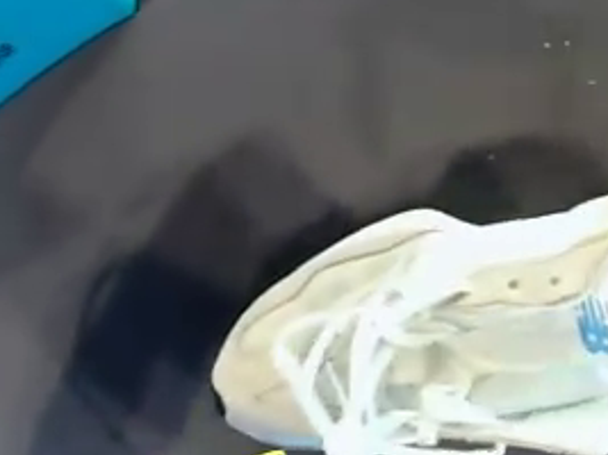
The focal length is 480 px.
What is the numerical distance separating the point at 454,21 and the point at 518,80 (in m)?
0.050

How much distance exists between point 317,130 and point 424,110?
6.1 cm

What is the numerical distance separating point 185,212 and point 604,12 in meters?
0.277

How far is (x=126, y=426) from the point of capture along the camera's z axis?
324mm

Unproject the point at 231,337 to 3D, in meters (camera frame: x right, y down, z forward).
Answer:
(-0.040, 0.055, 0.245)

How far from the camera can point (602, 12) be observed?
8.65 inches

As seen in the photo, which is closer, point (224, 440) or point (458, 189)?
point (458, 189)

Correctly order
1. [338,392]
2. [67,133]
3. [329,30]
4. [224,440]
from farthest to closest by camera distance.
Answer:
[67,133]
[224,440]
[329,30]
[338,392]

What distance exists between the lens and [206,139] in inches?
11.51

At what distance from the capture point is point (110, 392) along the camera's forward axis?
32.6 cm

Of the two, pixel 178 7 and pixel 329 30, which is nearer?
pixel 329 30

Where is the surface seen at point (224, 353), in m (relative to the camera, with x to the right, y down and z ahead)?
(-0.043, 0.062, 0.240)

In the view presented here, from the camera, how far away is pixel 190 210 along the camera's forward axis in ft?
0.973

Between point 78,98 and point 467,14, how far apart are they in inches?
10.80

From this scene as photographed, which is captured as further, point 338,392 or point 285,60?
point 285,60

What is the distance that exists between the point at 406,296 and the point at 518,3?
0.185 metres

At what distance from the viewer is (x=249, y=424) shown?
0.222 meters

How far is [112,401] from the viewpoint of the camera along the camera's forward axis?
12.83 inches

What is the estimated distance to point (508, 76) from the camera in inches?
9.38

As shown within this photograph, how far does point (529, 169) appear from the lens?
235mm

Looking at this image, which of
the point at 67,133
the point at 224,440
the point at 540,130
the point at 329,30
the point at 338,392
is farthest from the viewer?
the point at 67,133

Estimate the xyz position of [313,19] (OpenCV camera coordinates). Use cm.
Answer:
(-0.2, -12.3, 27.1)

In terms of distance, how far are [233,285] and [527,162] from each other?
7.19 inches
